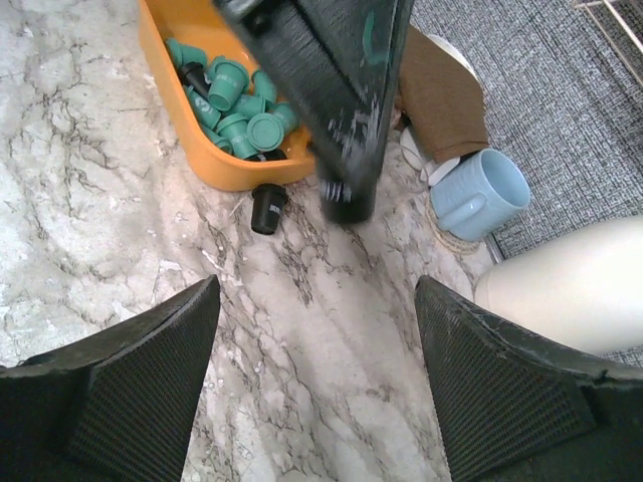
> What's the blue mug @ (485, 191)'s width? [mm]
Roughly 92 millimeters.
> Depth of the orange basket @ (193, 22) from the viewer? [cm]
Close to 45.3 centimeters.
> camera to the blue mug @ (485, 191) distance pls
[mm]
471 millimeters from the camera.
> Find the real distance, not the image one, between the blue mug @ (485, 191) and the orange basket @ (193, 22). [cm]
Around 39.6 centimeters.
